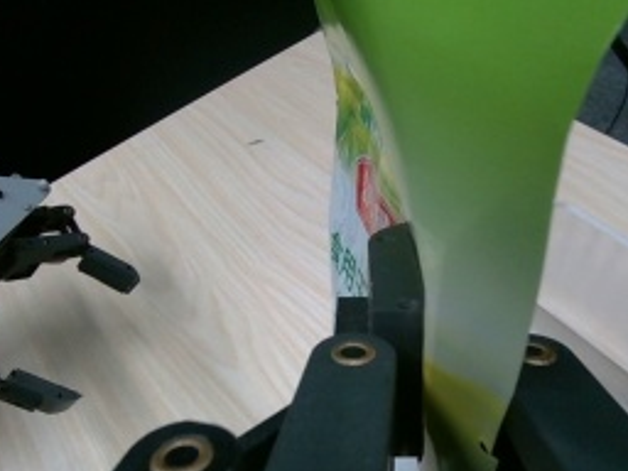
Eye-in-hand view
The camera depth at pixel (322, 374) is 7 centimetres.
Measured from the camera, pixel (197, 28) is 73 centimetres away.
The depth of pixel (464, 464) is 7 centimetres.
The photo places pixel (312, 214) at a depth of 45 centimetres.
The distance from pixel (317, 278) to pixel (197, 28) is 48 centimetres.
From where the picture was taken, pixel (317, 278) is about 41 centimetres away.
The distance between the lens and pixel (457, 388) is 7 centimetres.
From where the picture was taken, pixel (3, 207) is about 29 centimetres away.
